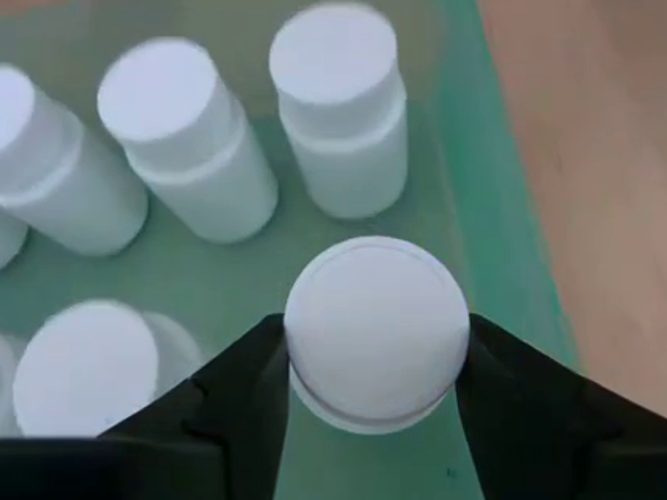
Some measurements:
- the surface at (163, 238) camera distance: 8.2 inches.
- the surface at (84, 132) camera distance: 6.7 inches.
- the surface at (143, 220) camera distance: 8.1 inches.
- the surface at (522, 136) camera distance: 7.9 inches.
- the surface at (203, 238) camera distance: 8.1 inches.
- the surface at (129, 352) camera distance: 4.6 inches.
